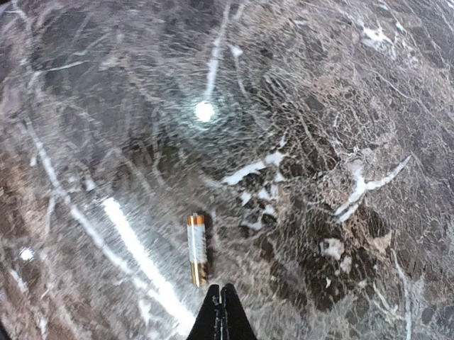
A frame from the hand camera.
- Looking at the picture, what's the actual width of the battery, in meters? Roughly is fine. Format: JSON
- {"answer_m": 0.01}
